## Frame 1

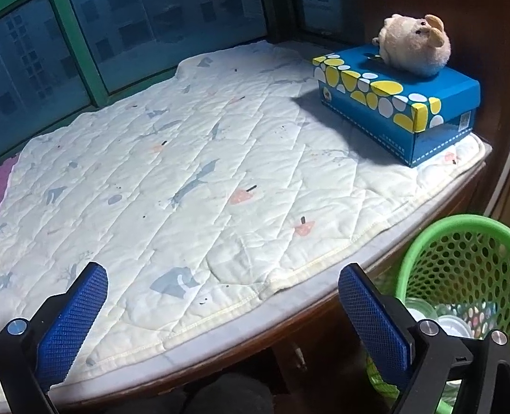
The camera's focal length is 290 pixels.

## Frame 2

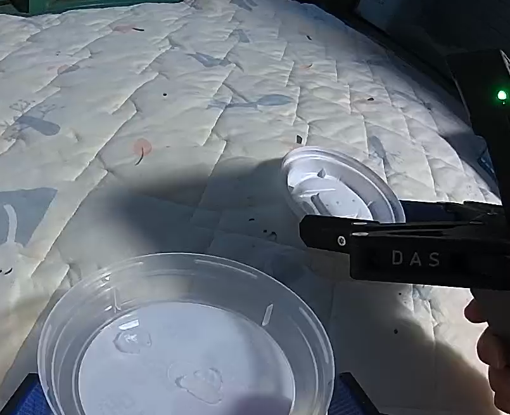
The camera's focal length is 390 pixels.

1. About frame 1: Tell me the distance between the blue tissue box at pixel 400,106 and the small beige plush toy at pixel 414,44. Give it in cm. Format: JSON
{"estimate_cm": 8.6}
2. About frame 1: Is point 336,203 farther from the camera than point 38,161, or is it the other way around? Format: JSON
{"estimate": "point 38,161"}
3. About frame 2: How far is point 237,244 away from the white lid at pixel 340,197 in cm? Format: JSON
{"estimate_cm": 10.0}
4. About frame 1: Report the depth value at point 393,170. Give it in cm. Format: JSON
{"estimate_cm": 32.8}
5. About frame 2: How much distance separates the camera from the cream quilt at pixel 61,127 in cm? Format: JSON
{"estimate_cm": 25.6}
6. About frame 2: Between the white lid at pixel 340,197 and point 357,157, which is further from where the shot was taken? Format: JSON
{"estimate": "point 357,157"}
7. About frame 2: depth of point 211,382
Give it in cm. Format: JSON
{"estimate_cm": 12.2}
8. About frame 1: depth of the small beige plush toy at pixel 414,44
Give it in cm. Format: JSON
{"estimate_cm": 27.2}
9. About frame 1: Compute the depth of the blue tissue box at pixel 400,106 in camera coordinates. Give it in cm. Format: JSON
{"estimate_cm": 28.4}
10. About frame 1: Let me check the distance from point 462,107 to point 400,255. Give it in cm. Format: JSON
{"estimate_cm": 20.3}
